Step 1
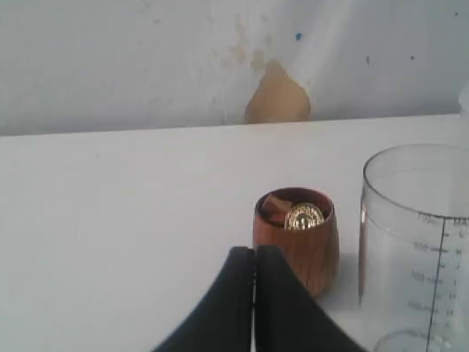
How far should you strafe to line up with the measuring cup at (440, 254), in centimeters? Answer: For the measuring cup at (440, 254): 10.1 cm right.
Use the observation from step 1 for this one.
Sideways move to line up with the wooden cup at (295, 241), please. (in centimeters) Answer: 3.5 cm right, roughly.
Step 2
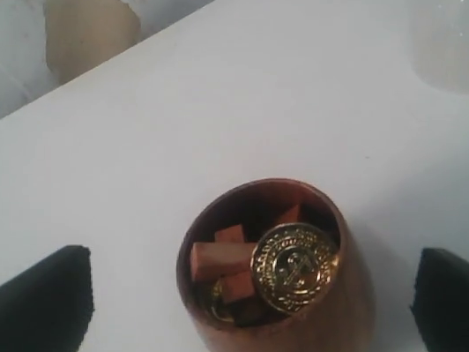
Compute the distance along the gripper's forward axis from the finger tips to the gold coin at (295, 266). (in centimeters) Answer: 3.0 cm along the approach axis.
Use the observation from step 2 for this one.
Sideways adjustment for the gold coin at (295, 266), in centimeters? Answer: Probably 1.5 cm right.
